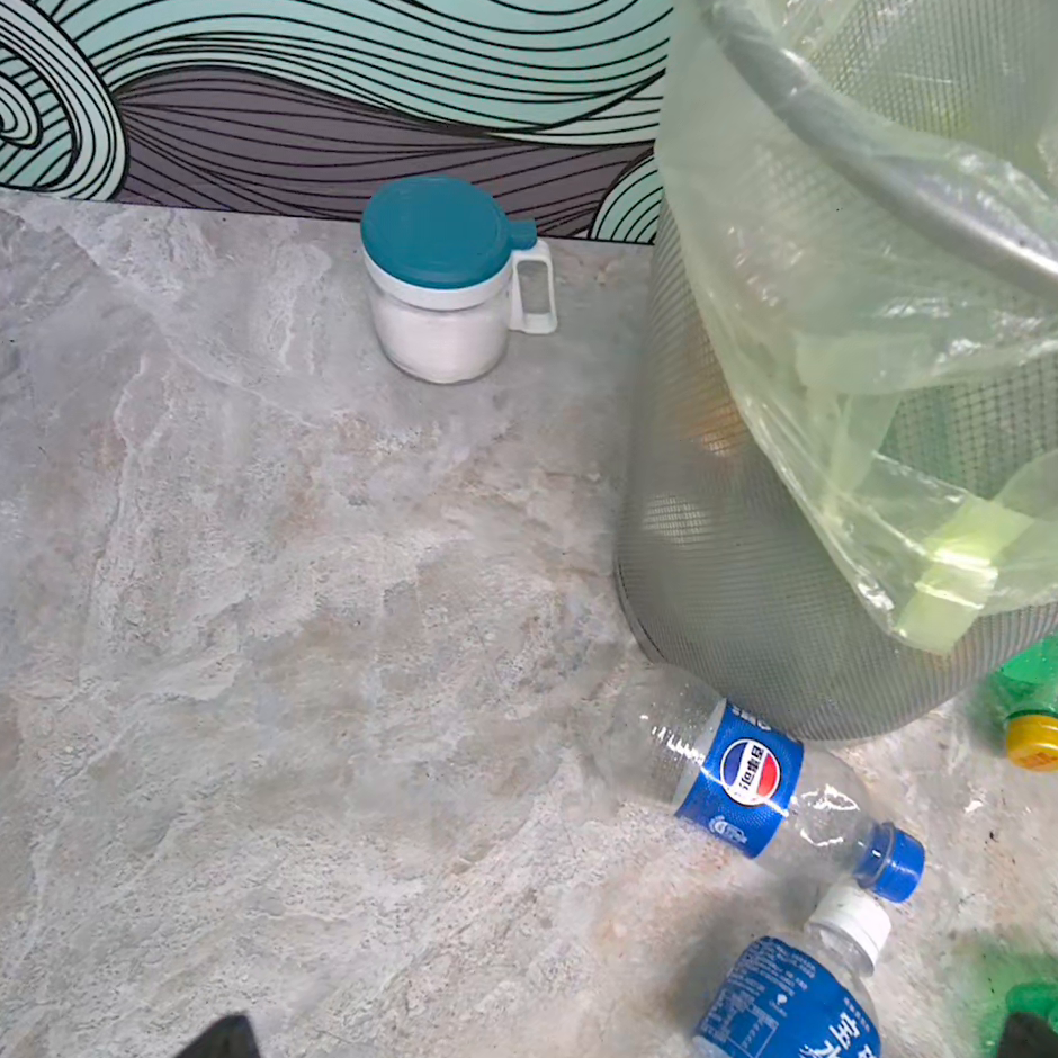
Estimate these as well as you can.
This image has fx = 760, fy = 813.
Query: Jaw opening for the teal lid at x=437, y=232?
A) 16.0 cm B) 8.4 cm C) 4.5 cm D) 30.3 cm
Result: B) 8.4 cm
